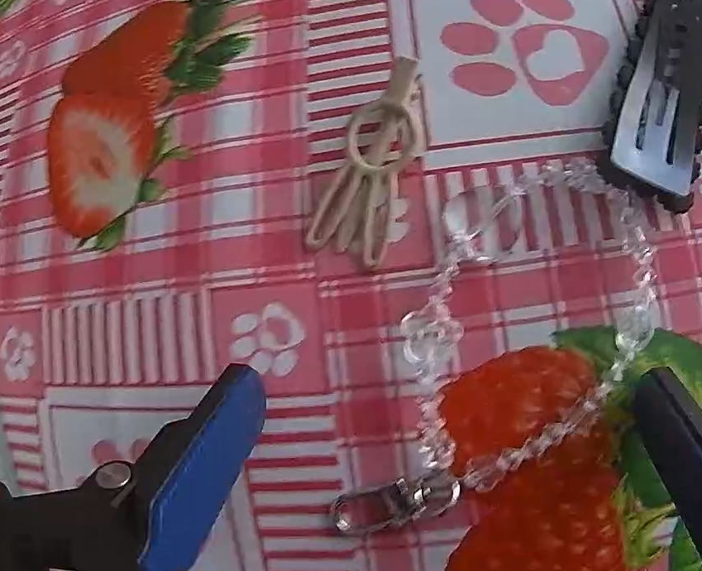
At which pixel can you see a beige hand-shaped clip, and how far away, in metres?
(372, 170), 0.126 metres

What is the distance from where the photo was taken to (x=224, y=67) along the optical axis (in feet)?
0.476

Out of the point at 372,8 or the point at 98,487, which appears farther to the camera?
the point at 372,8

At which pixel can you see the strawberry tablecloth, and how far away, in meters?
(275, 13), 0.145 meters

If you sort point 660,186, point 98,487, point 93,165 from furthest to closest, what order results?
point 93,165
point 660,186
point 98,487

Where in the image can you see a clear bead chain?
(640, 261)

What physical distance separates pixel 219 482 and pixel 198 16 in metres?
0.142

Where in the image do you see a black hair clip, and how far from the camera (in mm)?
(665, 96), 110 mm

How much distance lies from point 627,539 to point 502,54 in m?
0.136

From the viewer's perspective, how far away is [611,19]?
0.123 m

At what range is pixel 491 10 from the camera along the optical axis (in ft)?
0.429

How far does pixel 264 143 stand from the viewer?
138 mm

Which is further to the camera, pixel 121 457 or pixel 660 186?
pixel 121 457

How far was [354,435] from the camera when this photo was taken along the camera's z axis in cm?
12.2

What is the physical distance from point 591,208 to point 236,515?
12.3 cm

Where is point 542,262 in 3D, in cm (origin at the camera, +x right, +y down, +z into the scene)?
(4.7, -0.5, 11.8)

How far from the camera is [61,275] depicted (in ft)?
0.482

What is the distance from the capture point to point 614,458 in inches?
4.22

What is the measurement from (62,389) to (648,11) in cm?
21.5

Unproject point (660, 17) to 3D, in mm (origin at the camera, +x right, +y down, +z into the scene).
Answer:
(88, -78, 114)

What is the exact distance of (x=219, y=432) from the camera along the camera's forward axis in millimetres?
99

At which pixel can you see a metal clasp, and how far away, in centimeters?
(388,501), 11.7 centimeters
